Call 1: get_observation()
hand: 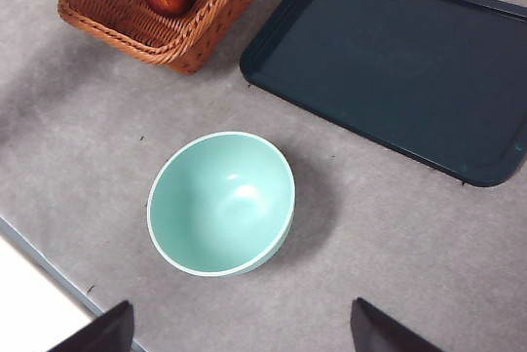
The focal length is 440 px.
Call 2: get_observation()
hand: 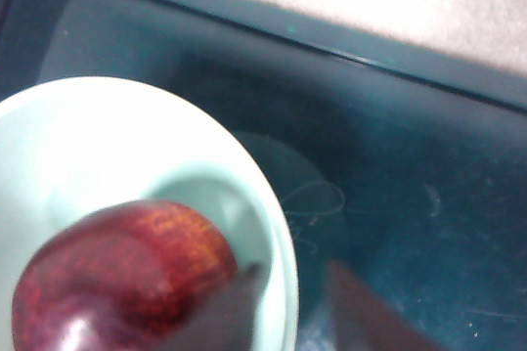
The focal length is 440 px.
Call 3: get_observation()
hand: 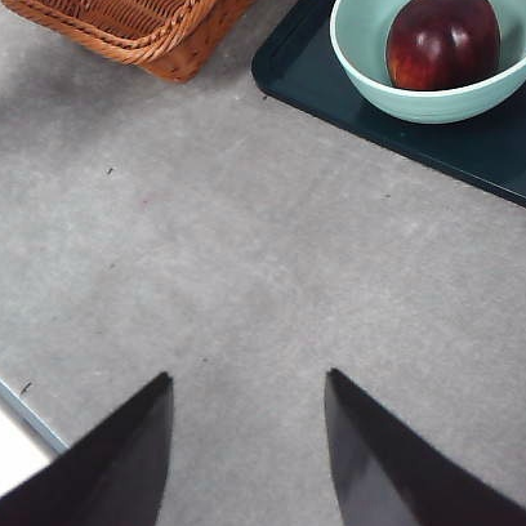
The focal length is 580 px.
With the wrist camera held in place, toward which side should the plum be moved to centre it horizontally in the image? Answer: left
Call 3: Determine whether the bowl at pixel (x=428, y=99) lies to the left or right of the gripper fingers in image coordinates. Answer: right
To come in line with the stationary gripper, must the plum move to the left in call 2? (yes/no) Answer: no
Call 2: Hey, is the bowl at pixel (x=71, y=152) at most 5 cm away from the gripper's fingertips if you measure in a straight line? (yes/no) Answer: no
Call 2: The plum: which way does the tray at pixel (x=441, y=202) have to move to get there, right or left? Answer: left
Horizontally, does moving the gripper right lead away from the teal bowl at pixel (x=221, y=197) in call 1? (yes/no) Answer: yes
